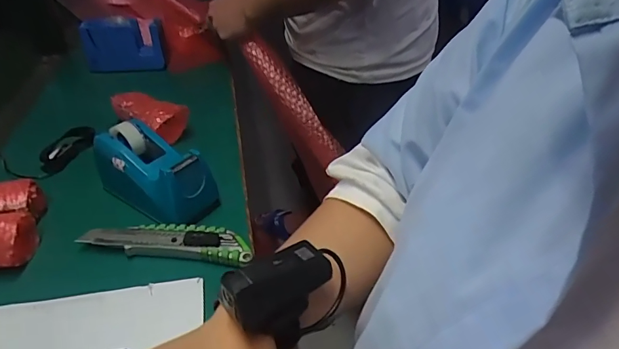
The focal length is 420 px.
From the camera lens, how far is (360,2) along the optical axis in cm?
62.0

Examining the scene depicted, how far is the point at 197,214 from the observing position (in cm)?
43.8

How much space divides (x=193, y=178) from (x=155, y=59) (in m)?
0.413

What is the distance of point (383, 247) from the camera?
32.4cm

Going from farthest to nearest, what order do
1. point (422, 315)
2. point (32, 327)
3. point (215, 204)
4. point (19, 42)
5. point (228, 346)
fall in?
point (19, 42) → point (215, 204) → point (32, 327) → point (228, 346) → point (422, 315)

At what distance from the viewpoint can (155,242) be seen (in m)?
0.399

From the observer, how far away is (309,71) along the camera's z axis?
71.5cm

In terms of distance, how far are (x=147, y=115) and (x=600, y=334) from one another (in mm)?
513

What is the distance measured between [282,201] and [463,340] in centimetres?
124.2

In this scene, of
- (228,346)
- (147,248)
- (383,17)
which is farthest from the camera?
(383,17)

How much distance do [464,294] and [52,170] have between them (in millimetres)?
511

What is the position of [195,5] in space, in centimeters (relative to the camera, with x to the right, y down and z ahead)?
(-25.3, -37.5, 94.1)

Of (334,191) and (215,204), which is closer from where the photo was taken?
(334,191)

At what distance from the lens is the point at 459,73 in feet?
0.874

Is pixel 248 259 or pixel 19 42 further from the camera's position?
pixel 19 42

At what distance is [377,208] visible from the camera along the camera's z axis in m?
0.338

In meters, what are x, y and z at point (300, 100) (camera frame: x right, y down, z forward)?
(-0.015, -0.126, 0.715)

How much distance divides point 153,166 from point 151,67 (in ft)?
1.288

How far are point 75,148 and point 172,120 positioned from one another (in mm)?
135

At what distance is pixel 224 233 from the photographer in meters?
0.408

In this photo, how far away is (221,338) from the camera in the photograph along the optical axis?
0.265m

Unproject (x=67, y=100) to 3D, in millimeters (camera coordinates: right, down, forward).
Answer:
(-369, -112, 645)

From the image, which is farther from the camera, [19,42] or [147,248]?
[19,42]
